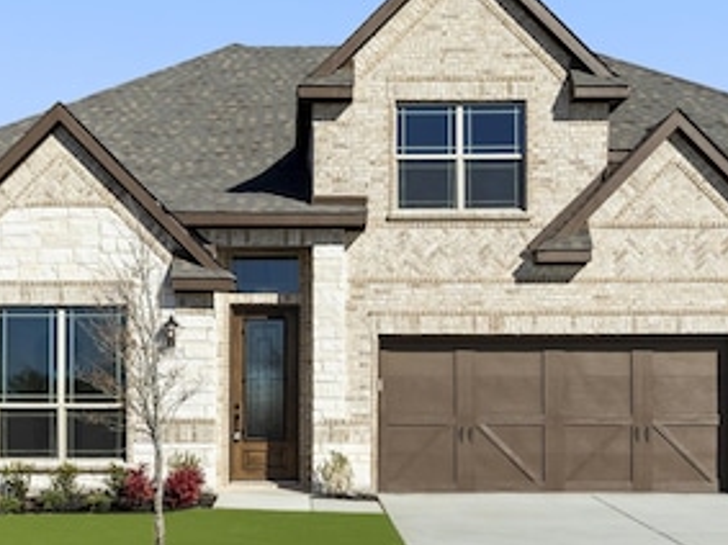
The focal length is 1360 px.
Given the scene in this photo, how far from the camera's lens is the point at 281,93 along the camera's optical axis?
30934 mm

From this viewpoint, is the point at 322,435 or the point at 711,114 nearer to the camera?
the point at 322,435

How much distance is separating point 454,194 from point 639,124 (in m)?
5.35

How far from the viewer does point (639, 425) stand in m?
25.1

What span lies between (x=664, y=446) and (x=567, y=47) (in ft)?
25.0

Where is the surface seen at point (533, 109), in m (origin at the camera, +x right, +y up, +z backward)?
(3.15, 3.03, -25.15)

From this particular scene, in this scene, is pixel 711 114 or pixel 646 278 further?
pixel 711 114

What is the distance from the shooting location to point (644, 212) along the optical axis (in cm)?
2479

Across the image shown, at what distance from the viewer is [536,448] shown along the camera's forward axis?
25.1 meters

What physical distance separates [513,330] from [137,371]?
1022cm

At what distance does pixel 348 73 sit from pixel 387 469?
7.30m

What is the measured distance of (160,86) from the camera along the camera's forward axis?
104 ft

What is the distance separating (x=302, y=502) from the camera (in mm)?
23579

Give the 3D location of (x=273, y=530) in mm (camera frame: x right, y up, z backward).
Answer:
(-1301, -3768, -20102)

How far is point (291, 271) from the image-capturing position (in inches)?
1014

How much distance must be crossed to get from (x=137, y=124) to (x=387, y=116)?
6870mm

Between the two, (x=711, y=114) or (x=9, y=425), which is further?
(x=711, y=114)

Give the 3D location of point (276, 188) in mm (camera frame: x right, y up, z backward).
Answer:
(-1640, 1583, -25967)

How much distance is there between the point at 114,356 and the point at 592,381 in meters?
8.65

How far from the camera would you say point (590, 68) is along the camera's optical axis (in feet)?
81.9

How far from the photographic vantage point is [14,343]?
24.1 m
